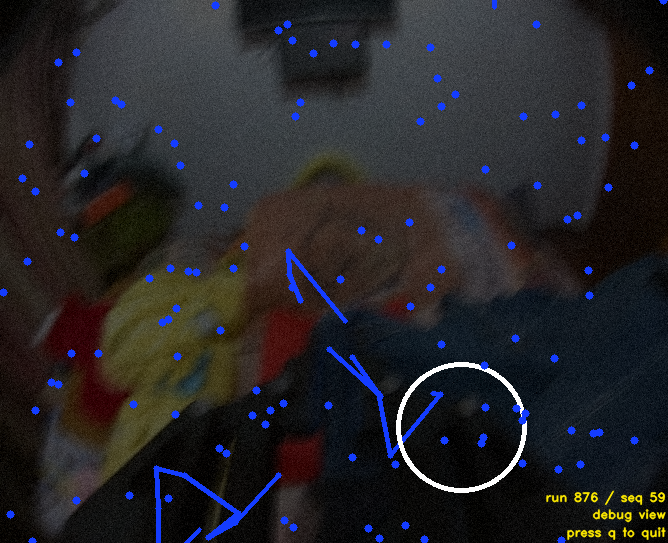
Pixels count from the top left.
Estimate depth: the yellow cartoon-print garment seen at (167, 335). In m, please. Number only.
0.318
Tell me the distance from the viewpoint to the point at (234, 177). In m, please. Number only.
1.274
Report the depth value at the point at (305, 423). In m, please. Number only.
0.062
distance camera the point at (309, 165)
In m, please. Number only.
1.252
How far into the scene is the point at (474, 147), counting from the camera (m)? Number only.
1.159
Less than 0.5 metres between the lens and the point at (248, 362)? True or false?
true
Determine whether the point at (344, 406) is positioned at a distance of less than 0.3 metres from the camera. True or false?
true
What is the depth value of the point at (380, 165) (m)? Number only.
1.257
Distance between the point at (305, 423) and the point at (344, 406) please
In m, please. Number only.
0.054
